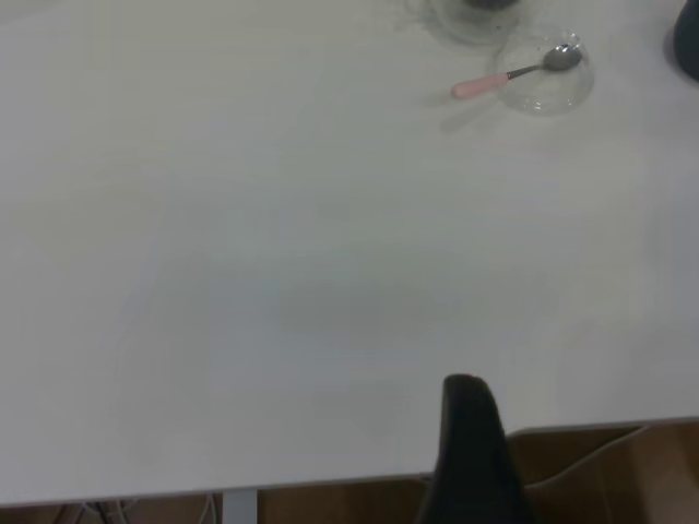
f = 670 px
- depth reading for the spot at (227, 80): 59.3 cm
- the spot at (593, 496) distance from viewpoint: 109.3 cm
- depth of the spot at (377, 153): 55.7 cm
